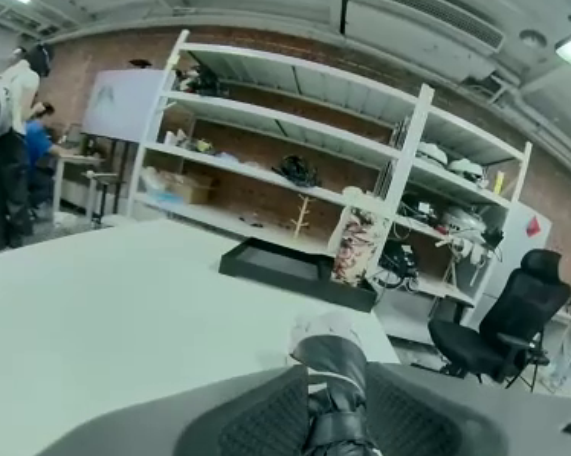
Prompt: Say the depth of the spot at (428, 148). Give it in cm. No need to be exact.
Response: 143 cm

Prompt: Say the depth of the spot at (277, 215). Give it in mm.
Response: 2232 mm

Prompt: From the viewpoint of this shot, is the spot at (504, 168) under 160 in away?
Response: Yes

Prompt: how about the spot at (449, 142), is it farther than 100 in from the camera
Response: No

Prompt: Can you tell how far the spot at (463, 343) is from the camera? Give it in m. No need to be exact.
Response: 0.95 m

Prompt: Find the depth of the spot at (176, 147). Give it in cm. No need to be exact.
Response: 174 cm

